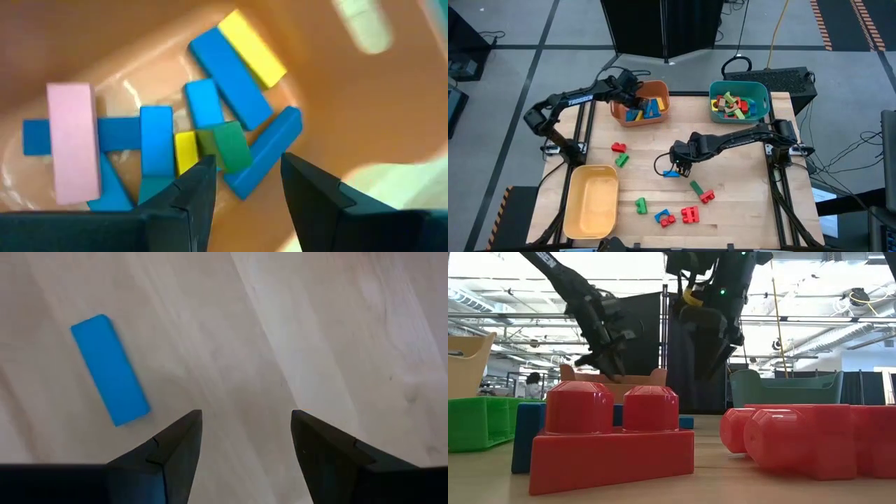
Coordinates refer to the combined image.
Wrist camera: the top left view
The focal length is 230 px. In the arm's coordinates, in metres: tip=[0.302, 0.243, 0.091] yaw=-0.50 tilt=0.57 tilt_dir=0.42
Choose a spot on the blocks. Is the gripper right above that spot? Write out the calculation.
Blocks: pixel (209, 133)
Going straight down, the gripper lands at: (229, 165)
Offset right in the image ≈ -0.009 m
Offset up in the image ≈ 0.019 m
Image right, in the arm's axes = (cos(yaw), sin(yaw)) = (cos(-0.50), sin(-0.50)) = (0.878, -0.479)
Image up, in the arm's axes = (-sin(yaw), cos(yaw)) = (0.479, 0.878)
Move = offset right × image right + offset up × image up = -0.009 × (0.878, -0.479) + 0.019 × (0.479, 0.878) = (0.001, 0.021) m
New position = tip + move = (0.302, 0.243) + (0.001, 0.021) = (0.303, 0.264) m
Distance to move = √(0.001² + 0.021²) = 0.021 m
Lined up (within 0.02 m)? 0.021 ≥ 0.02, so no
